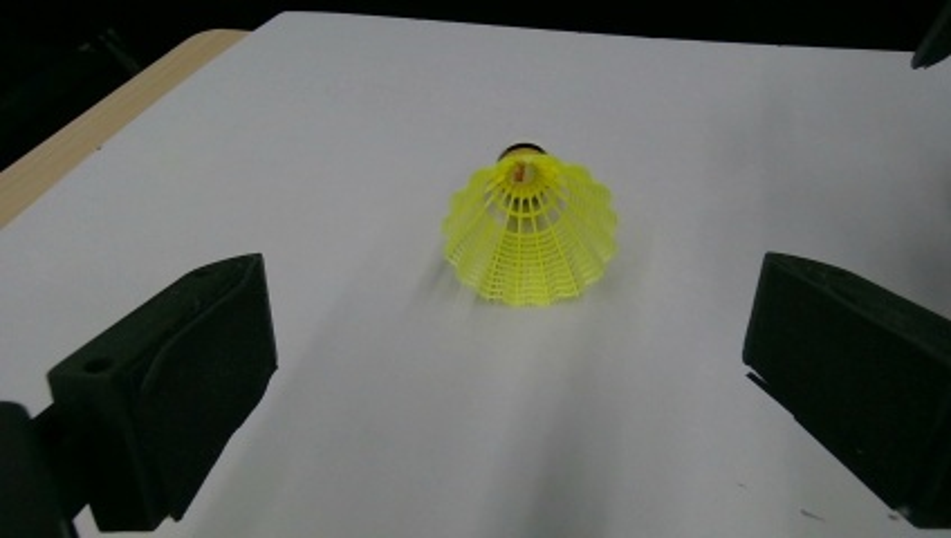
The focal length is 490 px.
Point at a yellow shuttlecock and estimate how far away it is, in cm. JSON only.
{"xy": [537, 254], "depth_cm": 20.6}
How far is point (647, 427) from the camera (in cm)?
16.8
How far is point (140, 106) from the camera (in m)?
0.378
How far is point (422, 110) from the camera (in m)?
0.298
